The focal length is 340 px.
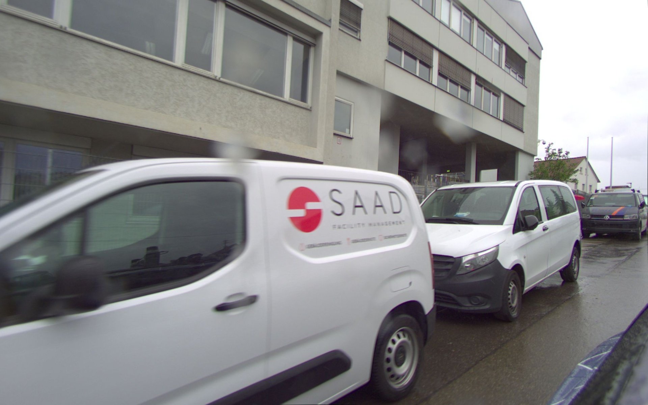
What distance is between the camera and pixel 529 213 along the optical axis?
4.78 m

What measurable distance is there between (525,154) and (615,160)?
22.9 meters

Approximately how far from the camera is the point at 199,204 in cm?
170

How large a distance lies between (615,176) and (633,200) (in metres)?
32.7

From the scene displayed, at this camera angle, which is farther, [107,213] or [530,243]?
[530,243]

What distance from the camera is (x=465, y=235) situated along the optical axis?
4.41m

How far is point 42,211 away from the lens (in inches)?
51.4

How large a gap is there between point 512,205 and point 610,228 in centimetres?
1232

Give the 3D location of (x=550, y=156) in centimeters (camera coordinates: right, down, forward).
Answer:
(1835, -322, 2666)

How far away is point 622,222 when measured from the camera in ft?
43.1

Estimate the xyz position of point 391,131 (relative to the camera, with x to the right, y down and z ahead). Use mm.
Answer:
(4405, -3953, 20522)

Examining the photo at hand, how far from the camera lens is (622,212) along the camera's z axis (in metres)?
13.2

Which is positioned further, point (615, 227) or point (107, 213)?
point (615, 227)

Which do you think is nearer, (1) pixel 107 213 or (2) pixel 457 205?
(1) pixel 107 213

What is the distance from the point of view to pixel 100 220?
54.5 inches

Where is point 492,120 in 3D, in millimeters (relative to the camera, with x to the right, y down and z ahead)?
(11322, -4944, 21949)

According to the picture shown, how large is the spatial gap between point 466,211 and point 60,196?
5283 millimetres

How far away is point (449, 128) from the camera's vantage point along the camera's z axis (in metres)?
21.3

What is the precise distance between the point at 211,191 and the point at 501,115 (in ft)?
83.6

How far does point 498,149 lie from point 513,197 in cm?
2520

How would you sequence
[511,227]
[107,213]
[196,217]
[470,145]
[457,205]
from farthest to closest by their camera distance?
1. [470,145]
2. [457,205]
3. [511,227]
4. [196,217]
5. [107,213]

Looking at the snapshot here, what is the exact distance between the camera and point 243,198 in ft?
6.06

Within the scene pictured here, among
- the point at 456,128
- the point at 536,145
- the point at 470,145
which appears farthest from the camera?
the point at 536,145
